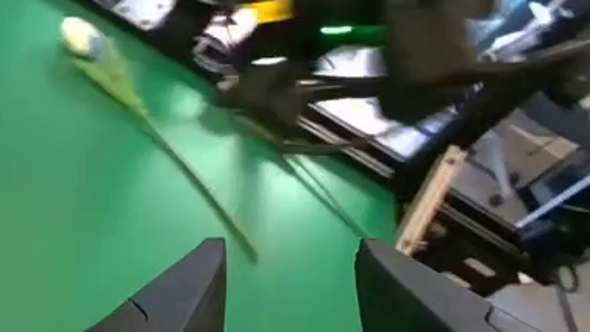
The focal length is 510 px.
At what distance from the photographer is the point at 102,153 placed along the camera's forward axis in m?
0.473

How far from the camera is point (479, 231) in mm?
766

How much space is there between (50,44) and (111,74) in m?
0.072

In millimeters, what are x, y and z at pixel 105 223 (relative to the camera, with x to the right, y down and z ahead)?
(-167, 51, 427)

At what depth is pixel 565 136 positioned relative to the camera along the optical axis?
112.65 inches

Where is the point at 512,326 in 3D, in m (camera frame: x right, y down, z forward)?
(0.029, 0.021, 0.071)

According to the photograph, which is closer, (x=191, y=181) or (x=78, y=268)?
(x=78, y=268)

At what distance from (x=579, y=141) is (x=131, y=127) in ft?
9.465

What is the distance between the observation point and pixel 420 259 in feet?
2.617

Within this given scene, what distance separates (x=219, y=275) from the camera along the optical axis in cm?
8.9

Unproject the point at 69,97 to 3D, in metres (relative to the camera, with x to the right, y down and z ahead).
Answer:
(-0.230, -0.070, 0.491)

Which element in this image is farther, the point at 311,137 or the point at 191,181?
the point at 311,137

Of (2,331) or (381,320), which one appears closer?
(381,320)

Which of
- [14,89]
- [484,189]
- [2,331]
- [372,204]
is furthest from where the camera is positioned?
[484,189]

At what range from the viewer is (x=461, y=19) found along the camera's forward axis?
1.005 ft

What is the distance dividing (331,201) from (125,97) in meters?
0.275

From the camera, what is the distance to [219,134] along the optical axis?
58.6cm

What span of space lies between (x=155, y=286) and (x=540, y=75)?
0.610 meters

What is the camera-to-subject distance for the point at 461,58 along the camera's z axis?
29.9cm

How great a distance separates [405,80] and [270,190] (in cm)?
29.9

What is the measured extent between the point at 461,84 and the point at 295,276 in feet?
0.928

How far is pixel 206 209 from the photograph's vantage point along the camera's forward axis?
19.88 inches

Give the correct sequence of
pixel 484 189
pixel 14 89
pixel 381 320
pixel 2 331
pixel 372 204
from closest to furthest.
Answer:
pixel 381 320 < pixel 2 331 < pixel 14 89 < pixel 372 204 < pixel 484 189
